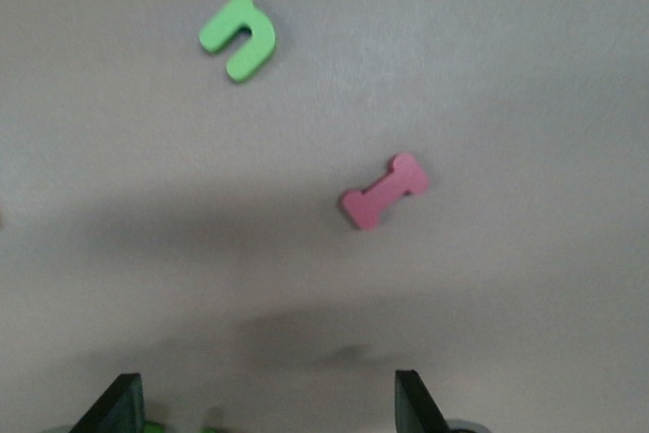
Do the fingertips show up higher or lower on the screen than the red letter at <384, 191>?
lower
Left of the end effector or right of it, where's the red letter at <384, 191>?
right
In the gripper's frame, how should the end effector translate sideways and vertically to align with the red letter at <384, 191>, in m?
right: 0.044, up: 0.072
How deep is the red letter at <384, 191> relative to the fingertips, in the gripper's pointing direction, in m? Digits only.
0.007
